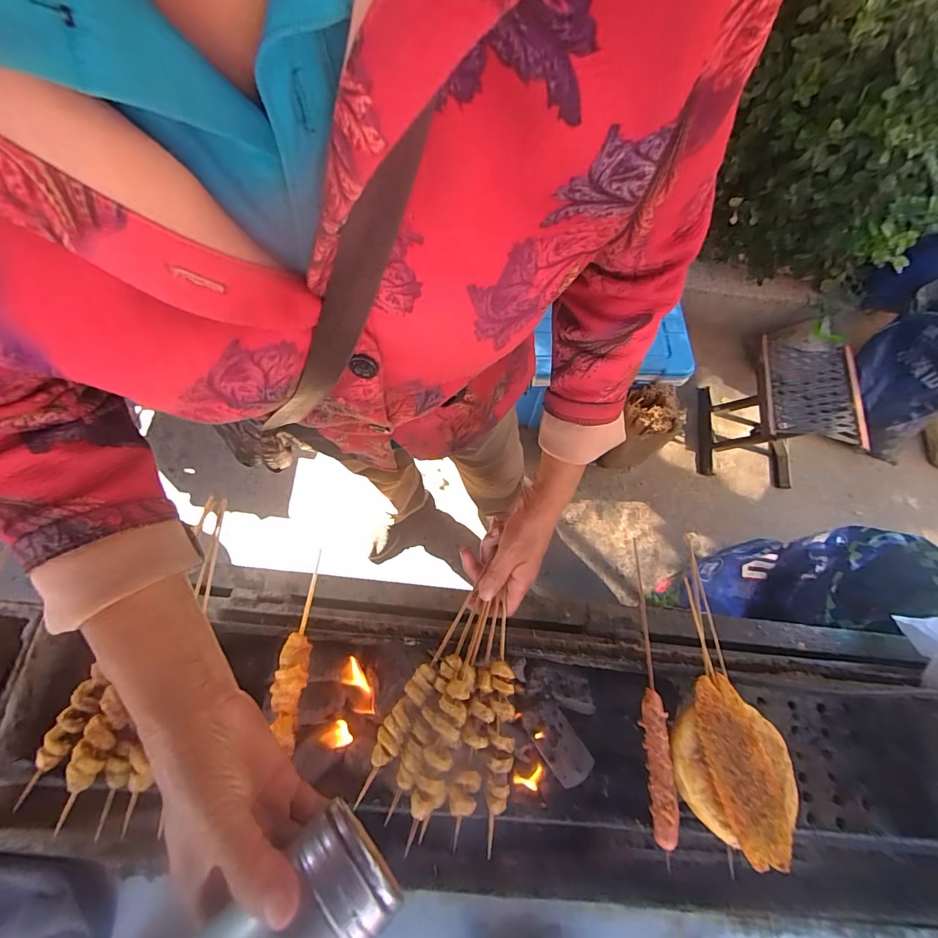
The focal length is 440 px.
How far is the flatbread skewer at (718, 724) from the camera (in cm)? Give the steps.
Edges: (690, 544), (788, 872)
Physical size: about 33.5 cm
Size in the image = sqrt((788 - 690)^2 + (872 - 544)^2) = 342 px
Depth = focal length * physical size / size in the image = 440 * 33.5 / 342 = 43.1 cm
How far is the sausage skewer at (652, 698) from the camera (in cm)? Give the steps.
Edges: (635, 539), (669, 869)
Physical size: about 32.8 cm
Size in the image = sqrt((669 - 635)^2 + (869 - 539)^2) = 332 px
Depth = focal length * physical size / size in the image = 440 * 32.8 / 332 = 43.5 cm
